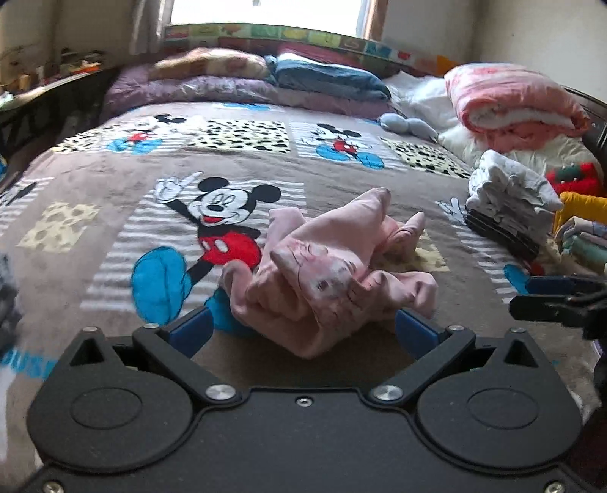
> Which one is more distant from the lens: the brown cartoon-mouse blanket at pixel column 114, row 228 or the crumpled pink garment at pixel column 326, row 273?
The brown cartoon-mouse blanket.
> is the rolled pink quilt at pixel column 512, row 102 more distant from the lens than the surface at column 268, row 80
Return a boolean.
False
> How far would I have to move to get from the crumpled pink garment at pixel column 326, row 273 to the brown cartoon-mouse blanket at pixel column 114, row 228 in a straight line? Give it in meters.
0.344 meters.
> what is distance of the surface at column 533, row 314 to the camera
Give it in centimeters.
14.2 centimeters.
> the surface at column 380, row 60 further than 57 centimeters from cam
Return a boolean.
True
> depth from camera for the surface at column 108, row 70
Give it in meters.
1.138 meters.
